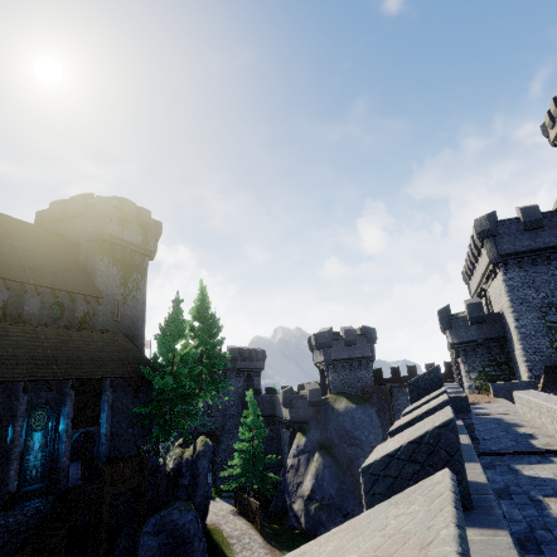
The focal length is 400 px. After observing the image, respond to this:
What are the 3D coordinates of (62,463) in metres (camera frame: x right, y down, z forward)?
(-11.76, 9.99, 23.95)

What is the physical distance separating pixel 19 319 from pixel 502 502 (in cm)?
2729

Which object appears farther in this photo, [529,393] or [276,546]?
[276,546]

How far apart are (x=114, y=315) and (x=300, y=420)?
22655 mm

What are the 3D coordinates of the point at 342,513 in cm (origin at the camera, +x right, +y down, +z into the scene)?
(562, 1998, 3639)

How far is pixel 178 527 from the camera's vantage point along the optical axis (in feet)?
83.0

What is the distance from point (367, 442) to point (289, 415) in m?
9.48

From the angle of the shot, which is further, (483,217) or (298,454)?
(298,454)

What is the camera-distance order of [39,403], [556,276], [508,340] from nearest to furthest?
[39,403] < [556,276] < [508,340]

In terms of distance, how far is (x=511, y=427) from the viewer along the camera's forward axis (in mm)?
16273

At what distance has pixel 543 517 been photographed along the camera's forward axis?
708 centimetres

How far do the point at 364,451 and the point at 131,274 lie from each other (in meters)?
27.0

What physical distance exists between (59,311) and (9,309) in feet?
12.2

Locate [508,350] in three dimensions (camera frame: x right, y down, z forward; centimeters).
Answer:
(1966, 607, 3393)

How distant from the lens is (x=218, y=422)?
57541 mm

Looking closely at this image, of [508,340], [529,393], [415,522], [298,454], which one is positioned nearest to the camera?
[415,522]

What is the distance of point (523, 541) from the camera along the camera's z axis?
249 inches

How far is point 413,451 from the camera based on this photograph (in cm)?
498

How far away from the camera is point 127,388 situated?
29.9 meters

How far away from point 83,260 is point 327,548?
113 ft

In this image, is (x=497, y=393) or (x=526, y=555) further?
(x=497, y=393)

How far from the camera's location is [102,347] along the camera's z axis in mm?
29246

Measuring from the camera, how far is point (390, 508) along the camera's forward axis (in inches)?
92.2
